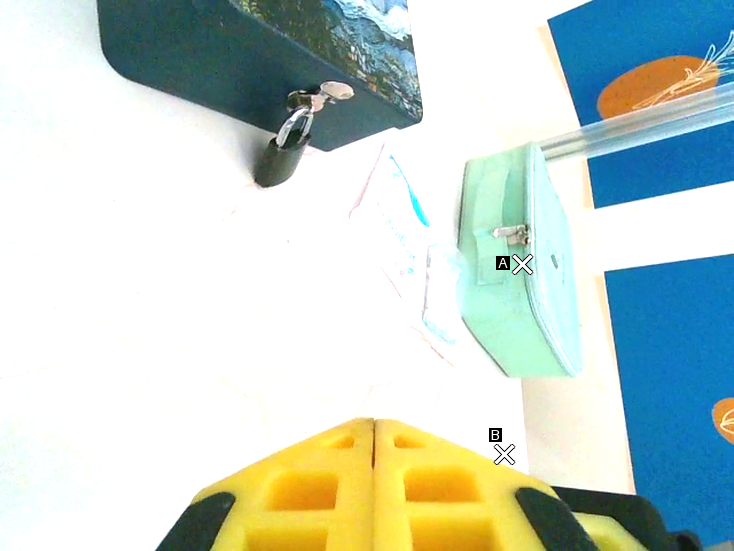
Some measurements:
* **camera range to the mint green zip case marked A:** 463 millimeters.
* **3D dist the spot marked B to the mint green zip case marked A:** 247 millimeters.
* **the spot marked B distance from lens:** 552 millimeters.
